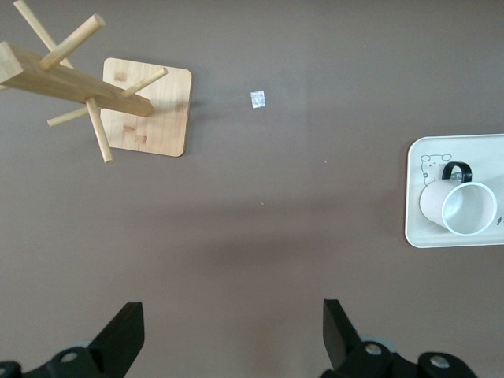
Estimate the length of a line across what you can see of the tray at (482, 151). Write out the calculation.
Actual size ≈ 21.8 cm
Edge pixels: (454, 136), (454, 246)
Size in pixels = 246 - 136 = 110 px
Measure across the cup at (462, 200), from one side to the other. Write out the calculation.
Actual size ≈ 9.3 cm
Edge pixels: (440, 225), (479, 182)
Size in pixels = sqrt((479 - 440)^2 + (225 - 182)^2) = 58 px
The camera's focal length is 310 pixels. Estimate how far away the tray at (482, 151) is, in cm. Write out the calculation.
Distance from the camera = focal length * actual size / size in pixels = 310 * 21.8 / 110 = 61.4 cm
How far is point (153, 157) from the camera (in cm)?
58.1
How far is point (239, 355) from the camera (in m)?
0.65
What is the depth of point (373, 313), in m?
0.63
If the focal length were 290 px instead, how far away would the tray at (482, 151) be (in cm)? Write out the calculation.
Distance from the camera = focal length * actual size / size in pixels = 290 * 21.8 / 110 = 57.5 cm
